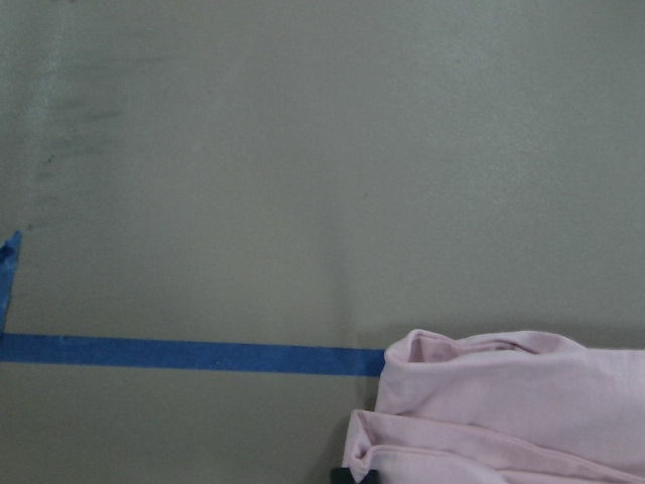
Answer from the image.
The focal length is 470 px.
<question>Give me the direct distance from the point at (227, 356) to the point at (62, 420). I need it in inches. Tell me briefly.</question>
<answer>Somewhere around 2.4 in.</answer>
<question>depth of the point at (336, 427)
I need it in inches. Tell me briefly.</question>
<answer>The point at (336, 427) sits about 6.6 in away.</answer>
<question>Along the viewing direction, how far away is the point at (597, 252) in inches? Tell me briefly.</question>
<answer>Approximately 7.4 in.</answer>
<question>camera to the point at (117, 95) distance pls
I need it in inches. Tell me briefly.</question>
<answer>The camera is 7.5 in from the point at (117, 95).</answer>
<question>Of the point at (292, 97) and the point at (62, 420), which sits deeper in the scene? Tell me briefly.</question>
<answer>It's the point at (292, 97).</answer>
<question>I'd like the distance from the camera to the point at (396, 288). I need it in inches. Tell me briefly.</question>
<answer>7.0 in.</answer>
